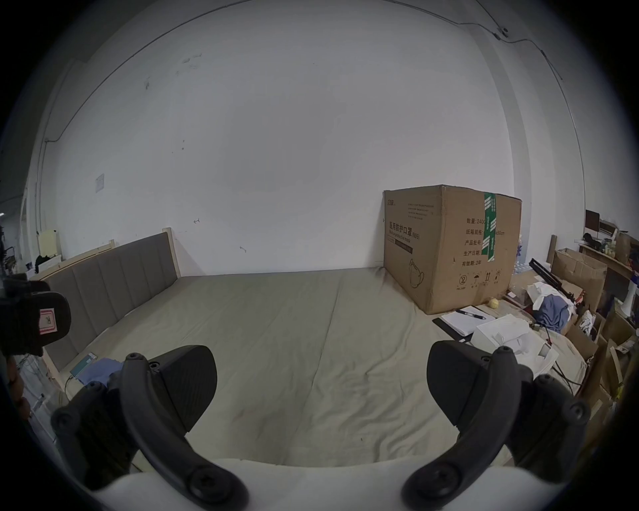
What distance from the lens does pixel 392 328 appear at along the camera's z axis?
596 mm

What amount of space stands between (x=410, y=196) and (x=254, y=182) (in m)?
0.877

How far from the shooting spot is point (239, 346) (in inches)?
21.12

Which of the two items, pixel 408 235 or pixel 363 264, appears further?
pixel 363 264

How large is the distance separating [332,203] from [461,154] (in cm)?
102.0

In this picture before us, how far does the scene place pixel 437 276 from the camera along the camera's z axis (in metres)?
0.607

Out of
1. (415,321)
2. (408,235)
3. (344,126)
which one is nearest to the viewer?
(415,321)

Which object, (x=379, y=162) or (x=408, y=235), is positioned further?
(x=379, y=162)

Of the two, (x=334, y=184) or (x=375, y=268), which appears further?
(x=375, y=268)

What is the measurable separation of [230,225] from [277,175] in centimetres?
43.8

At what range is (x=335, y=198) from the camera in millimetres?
1096

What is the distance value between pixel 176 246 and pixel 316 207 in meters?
1.079

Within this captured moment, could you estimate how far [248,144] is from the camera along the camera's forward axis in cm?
99.3

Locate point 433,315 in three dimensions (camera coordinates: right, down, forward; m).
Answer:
(0.448, 0.233, 0.637)

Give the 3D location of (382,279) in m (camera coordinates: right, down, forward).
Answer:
(0.354, 0.132, 1.010)

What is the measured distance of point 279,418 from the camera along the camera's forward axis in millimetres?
305

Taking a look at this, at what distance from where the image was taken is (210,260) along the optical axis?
119.6cm

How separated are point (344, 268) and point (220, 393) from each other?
999mm

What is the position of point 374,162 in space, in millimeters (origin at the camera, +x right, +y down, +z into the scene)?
(336, -567, 1031)

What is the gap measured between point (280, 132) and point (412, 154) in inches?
32.88

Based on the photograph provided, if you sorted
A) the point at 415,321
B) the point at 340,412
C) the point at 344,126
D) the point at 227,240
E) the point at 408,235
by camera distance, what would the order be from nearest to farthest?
the point at 340,412, the point at 415,321, the point at 408,235, the point at 344,126, the point at 227,240

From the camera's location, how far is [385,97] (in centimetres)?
89.0

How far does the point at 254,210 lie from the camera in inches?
43.76
